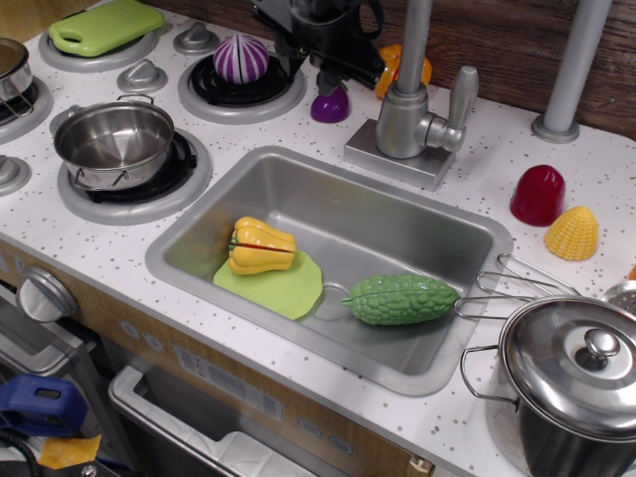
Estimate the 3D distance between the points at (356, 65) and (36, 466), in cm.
29.2
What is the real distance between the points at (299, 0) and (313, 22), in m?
0.02
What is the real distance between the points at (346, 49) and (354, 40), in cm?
0.8
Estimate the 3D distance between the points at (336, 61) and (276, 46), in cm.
4.5
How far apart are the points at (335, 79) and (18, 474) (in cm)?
29.8
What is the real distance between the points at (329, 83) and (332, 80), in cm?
0.8
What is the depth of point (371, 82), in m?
0.41
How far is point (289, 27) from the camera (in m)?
0.40
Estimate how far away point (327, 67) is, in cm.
41.5
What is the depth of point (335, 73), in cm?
41.2
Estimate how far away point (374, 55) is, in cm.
39.9
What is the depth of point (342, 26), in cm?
38.8
